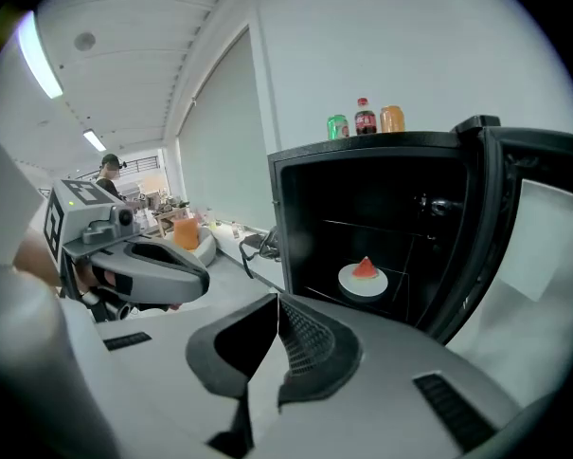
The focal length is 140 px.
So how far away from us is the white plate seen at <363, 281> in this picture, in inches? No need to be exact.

17 inches

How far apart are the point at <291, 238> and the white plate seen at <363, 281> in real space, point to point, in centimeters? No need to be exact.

29 centimeters

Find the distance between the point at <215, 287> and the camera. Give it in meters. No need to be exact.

1.49 meters

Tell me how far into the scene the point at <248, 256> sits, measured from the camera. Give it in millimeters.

1463 millimeters

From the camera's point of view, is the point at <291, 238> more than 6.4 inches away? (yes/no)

yes

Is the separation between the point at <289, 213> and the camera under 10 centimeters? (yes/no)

no

